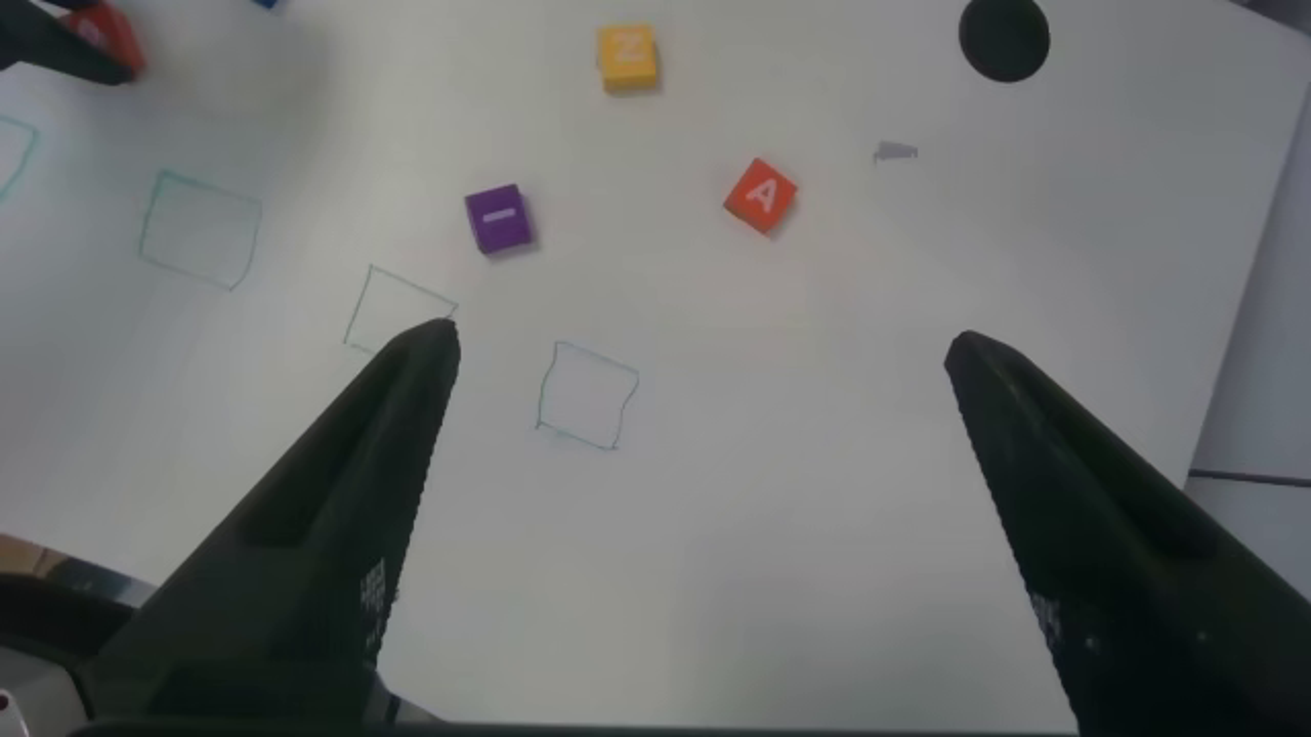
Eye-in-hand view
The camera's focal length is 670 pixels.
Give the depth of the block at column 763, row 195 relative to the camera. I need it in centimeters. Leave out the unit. 37.4
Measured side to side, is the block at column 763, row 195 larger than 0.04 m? No.
